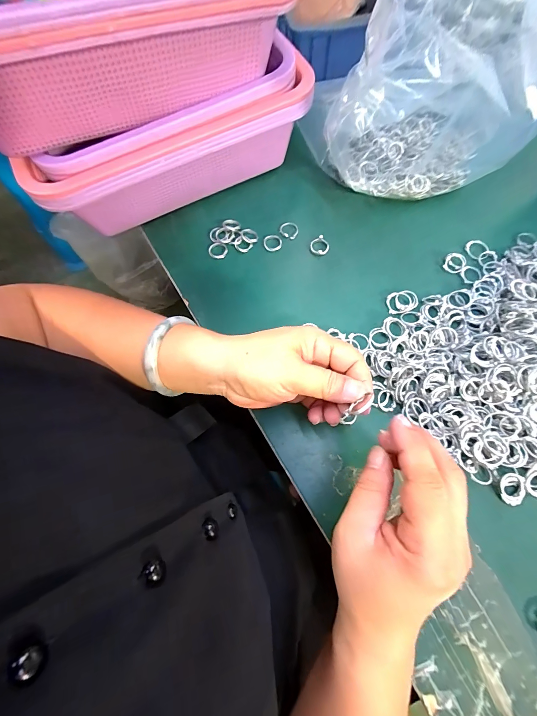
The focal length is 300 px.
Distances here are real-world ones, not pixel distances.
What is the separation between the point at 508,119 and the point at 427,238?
8.13 inches

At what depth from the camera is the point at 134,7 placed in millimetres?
194

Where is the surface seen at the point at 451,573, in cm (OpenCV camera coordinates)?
(8.9, 10.4, 14.6)

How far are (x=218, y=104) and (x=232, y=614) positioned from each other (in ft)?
1.29

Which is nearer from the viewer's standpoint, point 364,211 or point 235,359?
point 235,359

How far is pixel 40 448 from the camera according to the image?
0.15 metres

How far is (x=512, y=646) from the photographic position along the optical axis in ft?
0.71

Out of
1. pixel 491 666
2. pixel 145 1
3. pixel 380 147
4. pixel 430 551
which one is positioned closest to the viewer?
pixel 430 551

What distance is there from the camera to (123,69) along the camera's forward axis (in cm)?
22.7

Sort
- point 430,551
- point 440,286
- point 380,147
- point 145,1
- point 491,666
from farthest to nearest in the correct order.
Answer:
point 380,147 > point 440,286 > point 491,666 > point 145,1 > point 430,551

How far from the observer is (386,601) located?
0.518ft

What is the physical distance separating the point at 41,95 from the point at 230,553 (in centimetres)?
34.8

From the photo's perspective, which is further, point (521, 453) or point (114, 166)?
point (114, 166)

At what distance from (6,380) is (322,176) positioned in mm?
384

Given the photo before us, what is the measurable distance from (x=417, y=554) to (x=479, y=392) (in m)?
0.16

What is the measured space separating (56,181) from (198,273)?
0.15m

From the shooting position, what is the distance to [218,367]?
0.698 feet

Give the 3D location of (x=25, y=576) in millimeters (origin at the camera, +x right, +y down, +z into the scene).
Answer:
(-97, 87, 120)

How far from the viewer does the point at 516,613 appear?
0.728 feet

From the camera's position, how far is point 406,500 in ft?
0.53

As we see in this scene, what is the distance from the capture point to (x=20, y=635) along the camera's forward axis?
0.11 m

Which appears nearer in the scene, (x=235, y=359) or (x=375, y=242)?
(x=235, y=359)

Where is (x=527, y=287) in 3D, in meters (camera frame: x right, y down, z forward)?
(0.249, -0.068, 0.289)
